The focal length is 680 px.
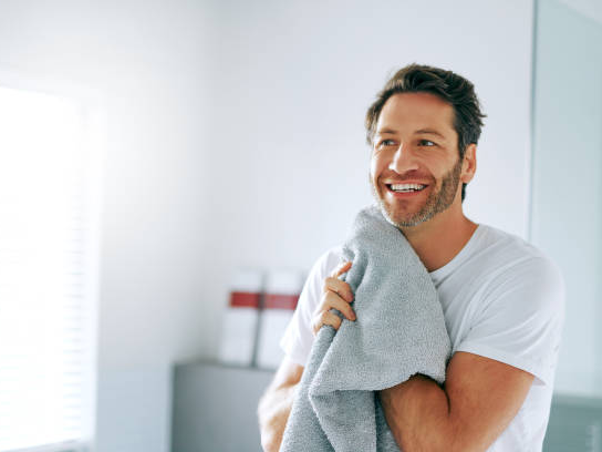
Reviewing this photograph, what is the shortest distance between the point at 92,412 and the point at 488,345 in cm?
176

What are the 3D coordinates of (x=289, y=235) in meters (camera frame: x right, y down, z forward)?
(-0.05, 0.04, 2.68)

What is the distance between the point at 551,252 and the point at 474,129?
2.66 ft

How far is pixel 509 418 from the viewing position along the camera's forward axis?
1041 millimetres

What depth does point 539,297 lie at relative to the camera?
1.07m

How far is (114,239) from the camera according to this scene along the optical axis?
2.48 metres

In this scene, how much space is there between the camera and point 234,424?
2575 mm

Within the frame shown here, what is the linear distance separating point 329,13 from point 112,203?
1.08 metres

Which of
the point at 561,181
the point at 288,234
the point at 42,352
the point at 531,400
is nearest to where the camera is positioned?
the point at 531,400

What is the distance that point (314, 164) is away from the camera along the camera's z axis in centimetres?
260

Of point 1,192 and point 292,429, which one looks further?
point 1,192

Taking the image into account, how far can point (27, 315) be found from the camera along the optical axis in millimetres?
2225

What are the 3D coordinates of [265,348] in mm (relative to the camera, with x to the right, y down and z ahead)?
(-138, 468, 2597)

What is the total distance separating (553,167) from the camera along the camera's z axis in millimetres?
1936

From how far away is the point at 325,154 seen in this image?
101 inches

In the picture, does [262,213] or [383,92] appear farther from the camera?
[262,213]

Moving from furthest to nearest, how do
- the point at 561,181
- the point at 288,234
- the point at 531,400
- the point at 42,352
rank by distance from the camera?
the point at 288,234, the point at 42,352, the point at 561,181, the point at 531,400

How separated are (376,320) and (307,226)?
5.10 feet

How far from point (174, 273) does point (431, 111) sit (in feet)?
5.76

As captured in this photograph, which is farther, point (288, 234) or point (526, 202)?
point (288, 234)

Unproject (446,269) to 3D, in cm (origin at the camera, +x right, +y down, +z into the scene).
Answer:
(26, 8, 119)

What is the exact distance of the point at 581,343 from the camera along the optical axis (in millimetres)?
1851

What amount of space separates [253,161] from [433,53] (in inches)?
34.1
